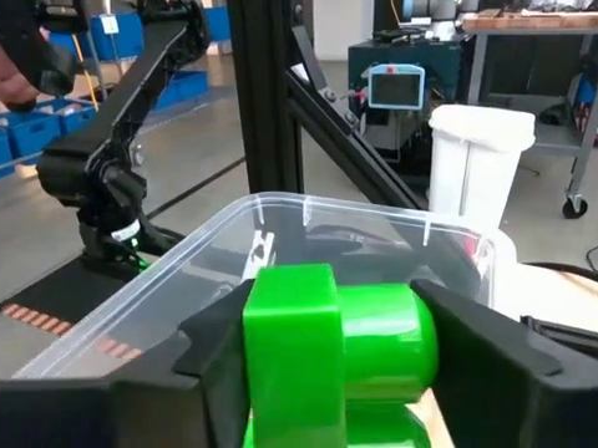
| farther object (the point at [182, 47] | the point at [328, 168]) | point at [328, 168] |
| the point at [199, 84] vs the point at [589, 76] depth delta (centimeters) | 139 |
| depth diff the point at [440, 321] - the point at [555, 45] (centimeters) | -290 |
